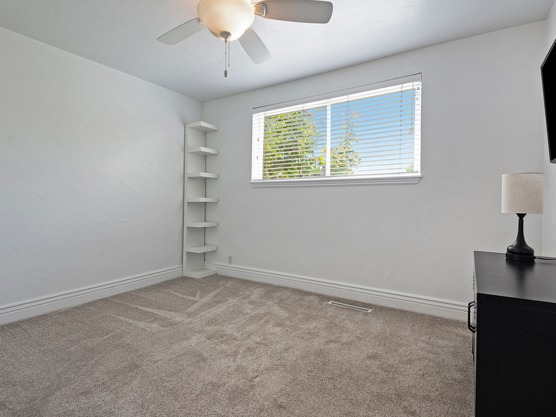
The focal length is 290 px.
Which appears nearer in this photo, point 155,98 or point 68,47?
point 68,47

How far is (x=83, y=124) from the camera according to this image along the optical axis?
2.97m

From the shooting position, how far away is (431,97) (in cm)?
262

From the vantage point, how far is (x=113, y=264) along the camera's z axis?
10.6 ft

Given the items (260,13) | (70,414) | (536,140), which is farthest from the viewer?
(536,140)

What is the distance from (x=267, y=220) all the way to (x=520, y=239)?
2.53 meters

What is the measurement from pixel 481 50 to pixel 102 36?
127 inches

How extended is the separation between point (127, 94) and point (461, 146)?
3.46m

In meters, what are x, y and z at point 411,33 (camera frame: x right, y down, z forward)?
(1.11, -1.46, 2.40)

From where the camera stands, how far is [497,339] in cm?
94

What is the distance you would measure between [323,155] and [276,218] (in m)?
0.94

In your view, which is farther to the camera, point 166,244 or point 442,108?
point 166,244

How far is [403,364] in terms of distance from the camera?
5.86ft

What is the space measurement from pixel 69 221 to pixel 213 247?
1659 millimetres

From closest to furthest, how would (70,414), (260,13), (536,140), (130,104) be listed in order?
(70,414), (260,13), (536,140), (130,104)

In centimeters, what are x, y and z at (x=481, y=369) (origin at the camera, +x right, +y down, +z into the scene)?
(68, 54, 96)

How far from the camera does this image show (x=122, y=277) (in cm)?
332

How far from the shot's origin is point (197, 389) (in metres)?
1.58

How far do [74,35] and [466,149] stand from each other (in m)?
3.48

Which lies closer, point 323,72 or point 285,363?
point 285,363

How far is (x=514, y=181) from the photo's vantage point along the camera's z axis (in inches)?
63.7

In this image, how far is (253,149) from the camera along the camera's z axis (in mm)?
3781

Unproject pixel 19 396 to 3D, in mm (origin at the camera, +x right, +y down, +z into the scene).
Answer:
(-1318, 960, 1541)
